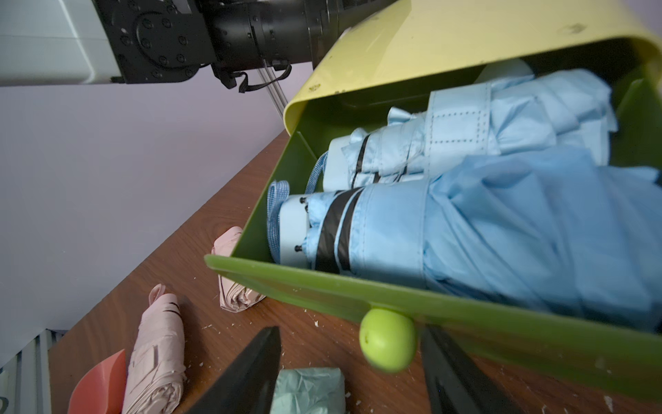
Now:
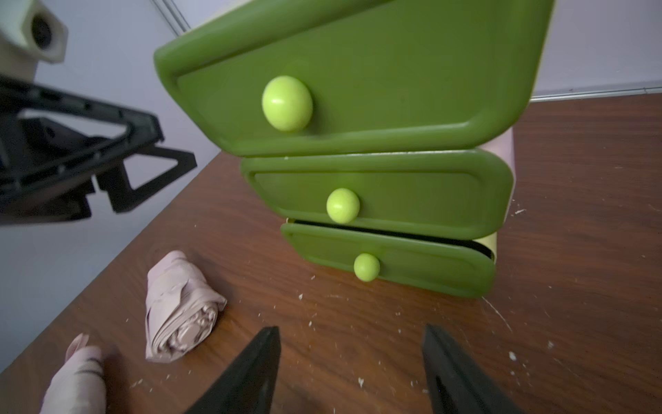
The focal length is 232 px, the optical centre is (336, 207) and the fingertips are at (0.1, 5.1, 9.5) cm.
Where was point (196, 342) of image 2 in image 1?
[256, 301]
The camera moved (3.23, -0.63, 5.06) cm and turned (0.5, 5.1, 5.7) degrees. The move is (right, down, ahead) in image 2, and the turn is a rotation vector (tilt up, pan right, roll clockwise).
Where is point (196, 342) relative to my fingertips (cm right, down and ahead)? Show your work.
Match in image 1: (256, 301)
Lens distortion: small
Without the rotation = (256, 301) rotated by (-0.5, -5.1, -5.7) degrees = (242, 315)
Parallax in x = 242 − 196 = 46 px
Pixels from centre = 242 − 336 = -94 px
Depth = (focal length × move right − pixels from centre × move ahead) / parallax = (232 × 3.23 − (-94) × 5.06) / 46 = (749.36 − (-475.64)) / 46 = 1225 / 46 = 26.6 cm
Right of the camera ≈ -16.3 cm
Down from the camera ≈ 14.5 cm
Offset = (right, down, depth) − fingertips = (-16.3, 14.5, 26.6) − (0.1, 5.1, 9.5) = (-16.4, 9.4, 17.1) cm
Between the fingers? no
